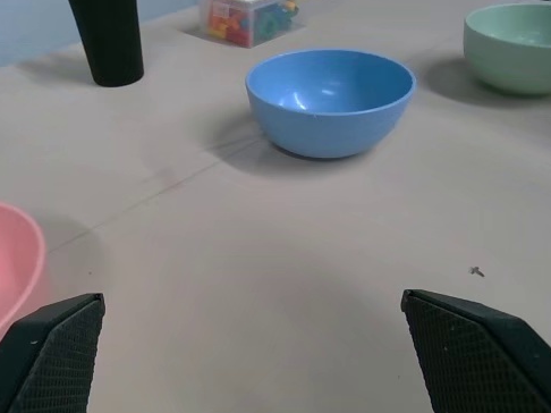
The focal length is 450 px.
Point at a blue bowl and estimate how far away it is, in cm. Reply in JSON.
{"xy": [322, 102], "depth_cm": 43.0}
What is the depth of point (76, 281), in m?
0.299
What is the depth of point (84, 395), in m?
0.088
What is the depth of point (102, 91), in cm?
53.6
